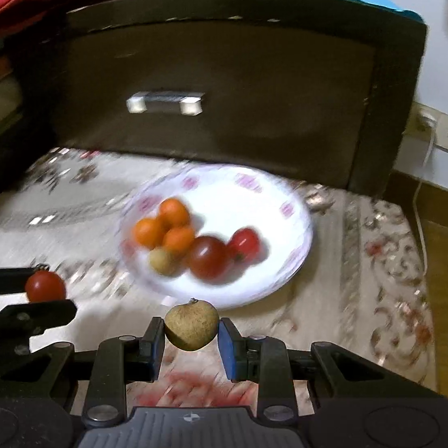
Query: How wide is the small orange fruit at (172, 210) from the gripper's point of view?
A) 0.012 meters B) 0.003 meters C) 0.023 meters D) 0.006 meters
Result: C)
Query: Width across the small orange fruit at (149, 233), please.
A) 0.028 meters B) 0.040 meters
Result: A)
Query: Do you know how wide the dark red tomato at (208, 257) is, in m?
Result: 0.034 meters
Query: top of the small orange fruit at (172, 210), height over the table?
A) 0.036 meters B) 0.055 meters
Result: A)
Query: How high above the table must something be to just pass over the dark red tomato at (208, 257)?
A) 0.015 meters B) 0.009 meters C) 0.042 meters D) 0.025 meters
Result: C)
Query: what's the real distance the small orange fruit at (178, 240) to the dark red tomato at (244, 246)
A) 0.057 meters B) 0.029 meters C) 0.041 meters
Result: A)
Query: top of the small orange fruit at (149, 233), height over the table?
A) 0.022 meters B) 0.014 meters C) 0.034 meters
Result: C)
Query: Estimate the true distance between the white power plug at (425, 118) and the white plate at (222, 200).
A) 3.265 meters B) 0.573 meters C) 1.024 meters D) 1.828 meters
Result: B)
